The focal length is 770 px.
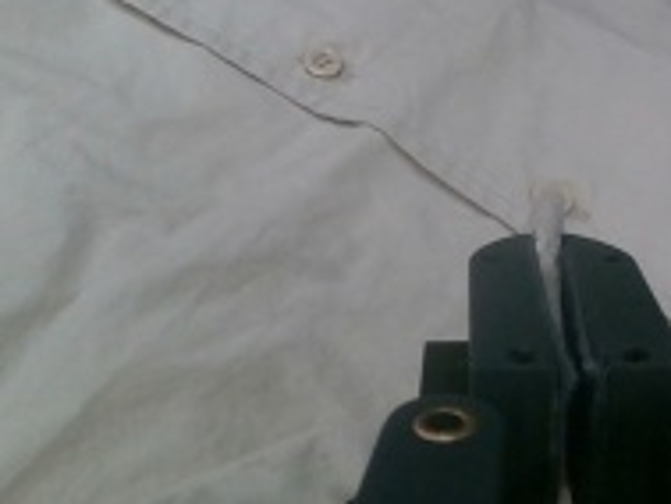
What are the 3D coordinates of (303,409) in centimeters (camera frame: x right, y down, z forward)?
(-0.6, 3.2, 16.0)

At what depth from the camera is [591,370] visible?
3.09 inches

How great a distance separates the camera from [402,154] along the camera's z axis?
19.4 centimetres

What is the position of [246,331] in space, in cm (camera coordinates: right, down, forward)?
(-1.8, 1.7, 16.8)

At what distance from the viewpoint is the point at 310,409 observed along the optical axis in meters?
0.160

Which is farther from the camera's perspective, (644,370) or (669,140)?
(669,140)

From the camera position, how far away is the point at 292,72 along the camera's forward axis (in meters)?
0.212

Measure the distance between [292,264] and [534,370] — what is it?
103mm

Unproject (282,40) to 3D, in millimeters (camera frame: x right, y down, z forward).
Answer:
(-14, -58, 219)

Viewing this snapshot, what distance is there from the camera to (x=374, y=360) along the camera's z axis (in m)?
0.164

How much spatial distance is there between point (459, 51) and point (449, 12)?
0.017 metres

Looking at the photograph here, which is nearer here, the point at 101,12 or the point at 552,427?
the point at 552,427

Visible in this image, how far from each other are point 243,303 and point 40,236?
0.051 metres

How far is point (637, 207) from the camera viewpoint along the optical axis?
185 mm

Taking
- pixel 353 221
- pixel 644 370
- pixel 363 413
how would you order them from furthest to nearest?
pixel 353 221 → pixel 363 413 → pixel 644 370

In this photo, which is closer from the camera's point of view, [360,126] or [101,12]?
[360,126]

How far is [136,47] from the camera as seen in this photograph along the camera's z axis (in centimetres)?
22.0

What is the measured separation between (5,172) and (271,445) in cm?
9.6

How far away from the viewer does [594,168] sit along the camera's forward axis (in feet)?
0.630

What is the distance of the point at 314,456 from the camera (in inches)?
6.12

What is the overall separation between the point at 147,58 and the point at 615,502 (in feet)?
0.589

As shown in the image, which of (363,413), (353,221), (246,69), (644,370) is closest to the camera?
(644,370)

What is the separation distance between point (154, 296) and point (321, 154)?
0.052 metres
